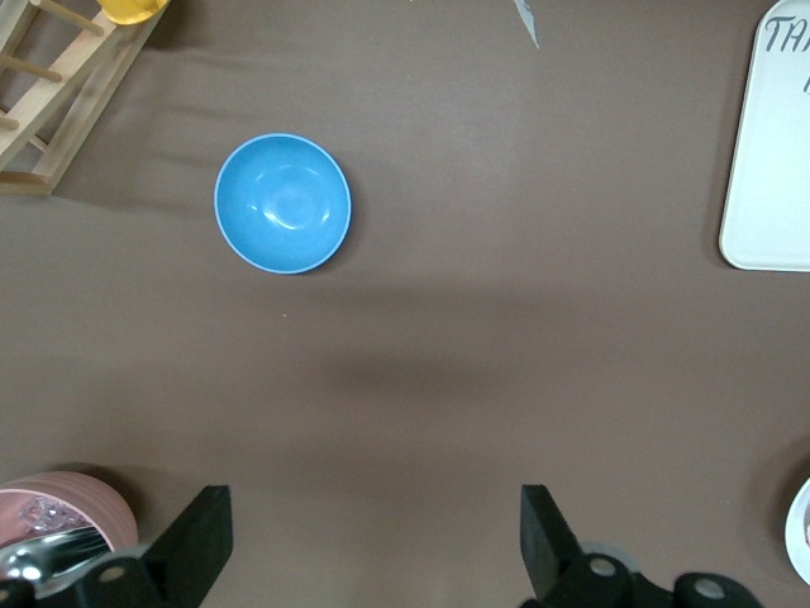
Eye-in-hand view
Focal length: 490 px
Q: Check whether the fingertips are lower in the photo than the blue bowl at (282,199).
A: Yes.
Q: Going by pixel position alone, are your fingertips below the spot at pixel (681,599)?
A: No.
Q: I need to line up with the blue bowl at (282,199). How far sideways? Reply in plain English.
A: Centering the tool tip on the blue bowl calls for a sideways translation of 125 mm to the left.
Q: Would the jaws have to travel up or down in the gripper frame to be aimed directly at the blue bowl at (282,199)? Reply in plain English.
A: To aim directly at the blue bowl at (282,199), the end effector must shift, in its own frame, up.
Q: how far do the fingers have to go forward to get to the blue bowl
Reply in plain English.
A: The approach-axis offset between the TCP and the blue bowl is 370 mm.
